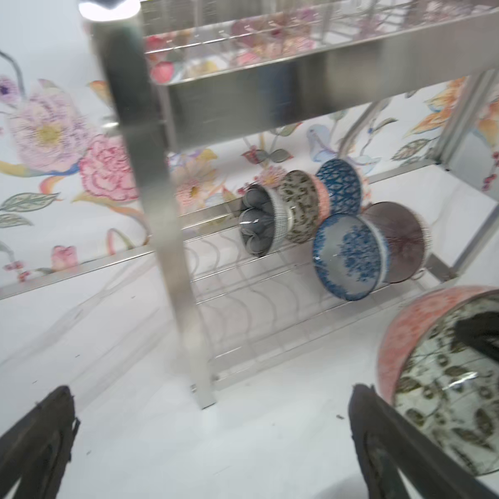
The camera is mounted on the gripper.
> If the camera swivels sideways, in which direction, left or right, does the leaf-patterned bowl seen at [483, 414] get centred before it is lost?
right
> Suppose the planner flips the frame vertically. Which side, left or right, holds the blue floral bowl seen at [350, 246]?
right
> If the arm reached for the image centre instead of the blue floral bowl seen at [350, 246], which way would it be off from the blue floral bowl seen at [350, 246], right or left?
left
